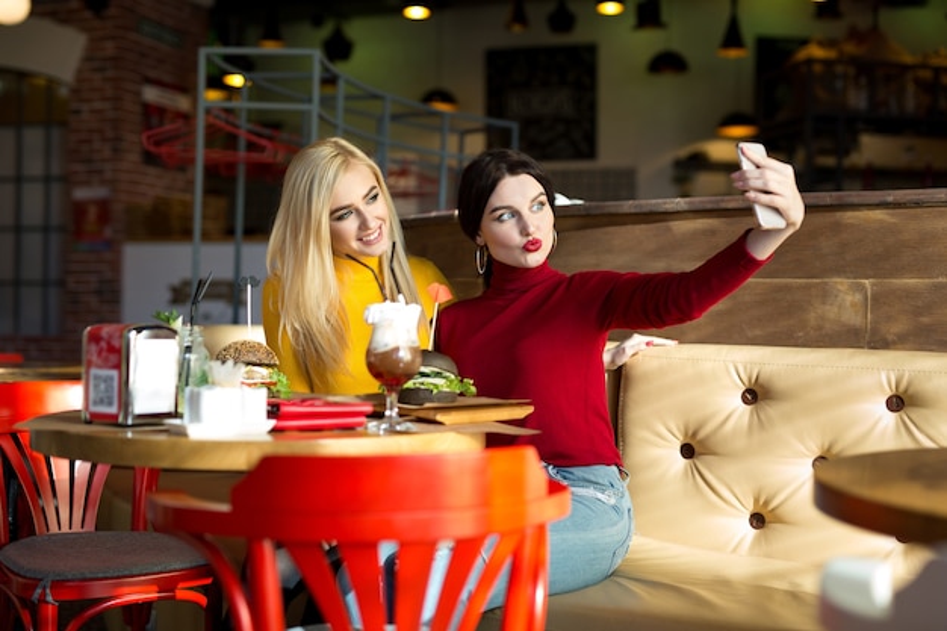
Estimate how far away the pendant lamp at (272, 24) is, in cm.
975.0
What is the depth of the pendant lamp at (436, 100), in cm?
1064.8
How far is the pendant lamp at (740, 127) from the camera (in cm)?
1011.7
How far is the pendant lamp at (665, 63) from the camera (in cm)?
990.6
